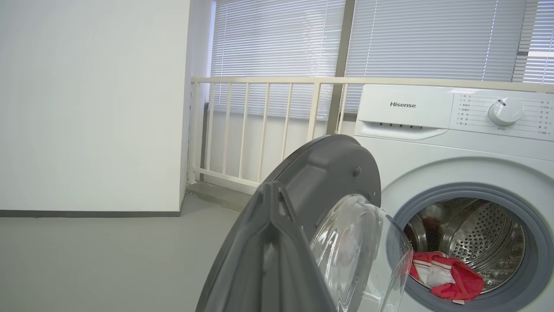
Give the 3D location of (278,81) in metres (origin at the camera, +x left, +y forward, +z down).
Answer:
(-0.010, 1.327, -0.432)

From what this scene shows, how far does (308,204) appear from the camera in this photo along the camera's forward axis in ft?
0.728

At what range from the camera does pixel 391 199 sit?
49.2 cm

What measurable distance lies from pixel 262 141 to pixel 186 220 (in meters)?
0.683

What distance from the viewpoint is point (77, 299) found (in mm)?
657

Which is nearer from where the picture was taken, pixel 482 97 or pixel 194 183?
pixel 482 97

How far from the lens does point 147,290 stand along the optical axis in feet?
2.449

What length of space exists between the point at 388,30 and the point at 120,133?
1.688m

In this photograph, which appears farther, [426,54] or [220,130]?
[220,130]

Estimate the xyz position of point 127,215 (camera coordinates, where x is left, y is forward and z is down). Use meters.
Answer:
(0.897, 1.240, 0.394)

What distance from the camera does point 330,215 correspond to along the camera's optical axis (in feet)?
0.831

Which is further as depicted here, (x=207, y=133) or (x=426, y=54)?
(x=207, y=133)

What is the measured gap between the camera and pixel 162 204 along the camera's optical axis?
51.81 inches

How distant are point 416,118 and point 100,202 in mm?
1579

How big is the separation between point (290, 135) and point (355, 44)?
70.3cm

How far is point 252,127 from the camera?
1436 mm

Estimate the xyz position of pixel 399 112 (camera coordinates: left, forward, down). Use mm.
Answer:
(-277, 468, -84)

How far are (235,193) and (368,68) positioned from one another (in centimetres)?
123.6

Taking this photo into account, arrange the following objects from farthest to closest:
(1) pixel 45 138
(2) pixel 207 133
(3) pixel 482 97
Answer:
(2) pixel 207 133 → (1) pixel 45 138 → (3) pixel 482 97

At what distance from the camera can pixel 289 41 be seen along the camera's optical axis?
1486 millimetres

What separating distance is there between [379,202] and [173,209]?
1.302 meters

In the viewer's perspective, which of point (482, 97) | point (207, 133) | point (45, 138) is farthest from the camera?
point (207, 133)

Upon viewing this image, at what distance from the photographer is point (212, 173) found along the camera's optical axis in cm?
158.3
